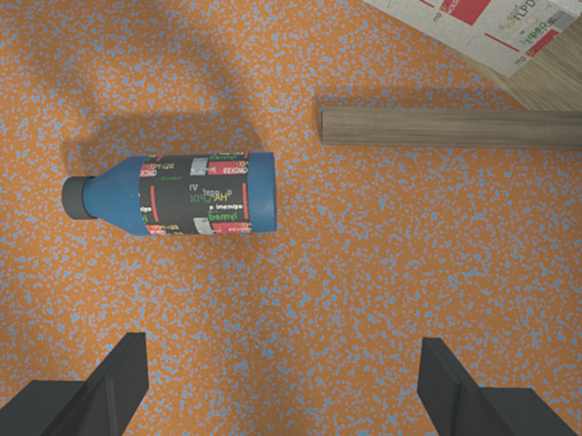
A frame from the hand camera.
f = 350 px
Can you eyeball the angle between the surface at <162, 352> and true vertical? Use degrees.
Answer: 90
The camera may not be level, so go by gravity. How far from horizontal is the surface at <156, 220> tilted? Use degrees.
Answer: 46
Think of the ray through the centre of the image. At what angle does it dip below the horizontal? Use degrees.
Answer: 82
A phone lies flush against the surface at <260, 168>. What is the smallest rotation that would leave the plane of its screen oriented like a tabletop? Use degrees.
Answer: 22
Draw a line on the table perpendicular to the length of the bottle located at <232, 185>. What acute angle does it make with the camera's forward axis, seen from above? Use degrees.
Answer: 2
